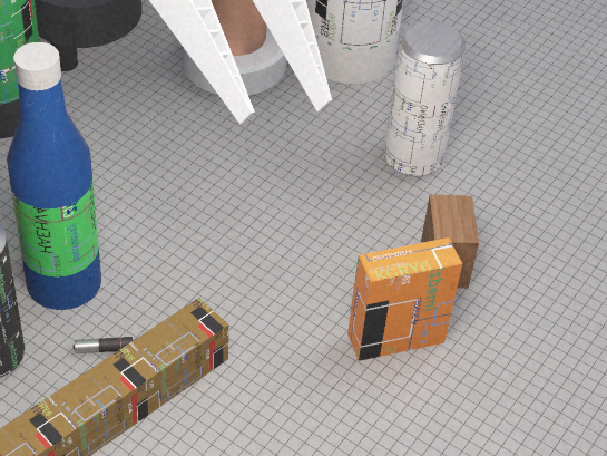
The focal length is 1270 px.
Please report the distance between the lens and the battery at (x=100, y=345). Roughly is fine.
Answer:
~96cm
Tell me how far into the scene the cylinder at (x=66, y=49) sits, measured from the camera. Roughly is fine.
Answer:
~116cm
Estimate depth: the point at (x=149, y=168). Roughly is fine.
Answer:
~110cm
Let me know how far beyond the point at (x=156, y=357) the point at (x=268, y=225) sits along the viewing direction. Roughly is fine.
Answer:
~15cm
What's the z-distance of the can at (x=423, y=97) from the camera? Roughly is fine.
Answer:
~104cm
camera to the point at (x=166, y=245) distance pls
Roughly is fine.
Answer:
~104cm
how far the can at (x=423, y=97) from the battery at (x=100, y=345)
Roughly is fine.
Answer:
~33cm
